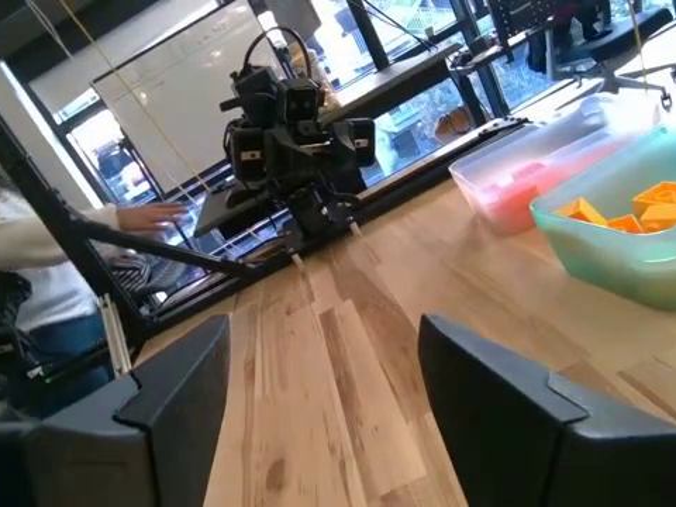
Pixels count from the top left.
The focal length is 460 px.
Input: The block at (579, 204) is to the right of the end effector, true? Write 1 for yes and 0 for no.
Output: 1
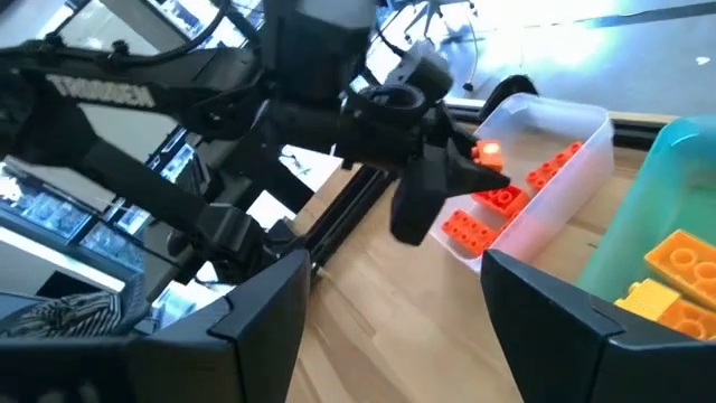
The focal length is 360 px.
Input: The block at (463, 227) is to the right of the end effector, true? Write 1 for yes and 0 for no.
Output: 1
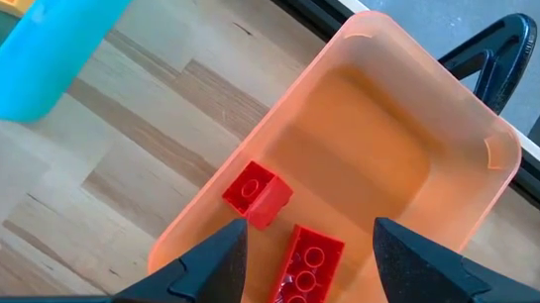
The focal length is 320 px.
Input: The orange bin at (383, 144) is to the right of the end effector, true? Write 1 for yes and 0 for no.
Output: 1
